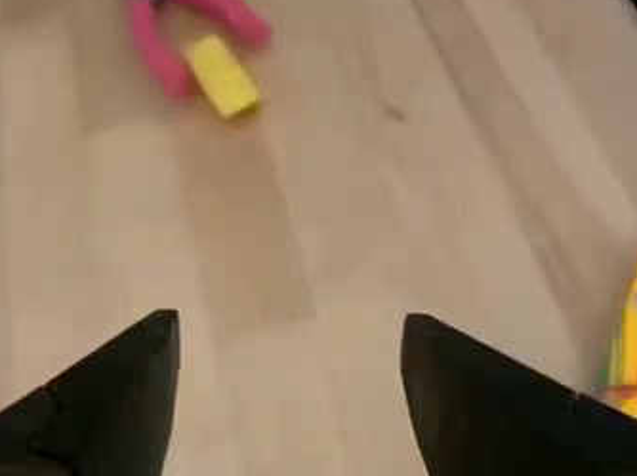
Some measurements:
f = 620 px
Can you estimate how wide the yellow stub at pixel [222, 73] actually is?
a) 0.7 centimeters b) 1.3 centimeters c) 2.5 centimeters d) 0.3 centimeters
c)
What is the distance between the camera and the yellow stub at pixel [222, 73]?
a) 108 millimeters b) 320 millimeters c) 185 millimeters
b)
